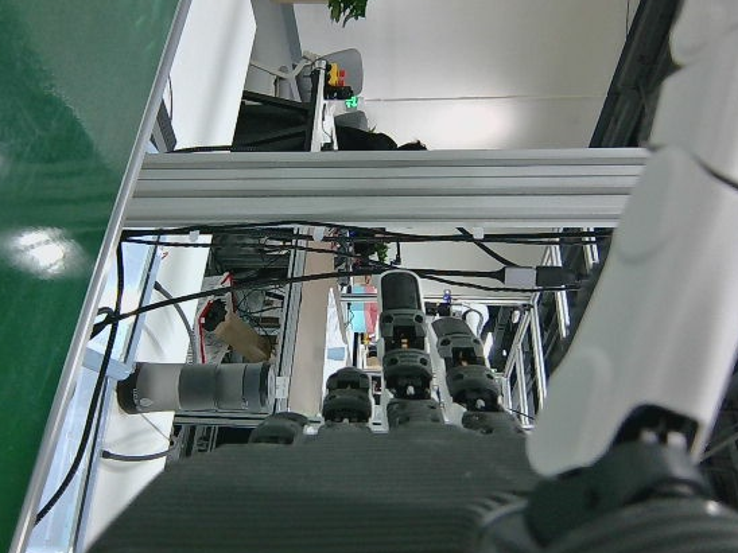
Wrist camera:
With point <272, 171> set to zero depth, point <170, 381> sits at 16.9in.
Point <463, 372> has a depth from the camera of 9.5in.
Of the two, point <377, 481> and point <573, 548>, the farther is point <377, 481>.
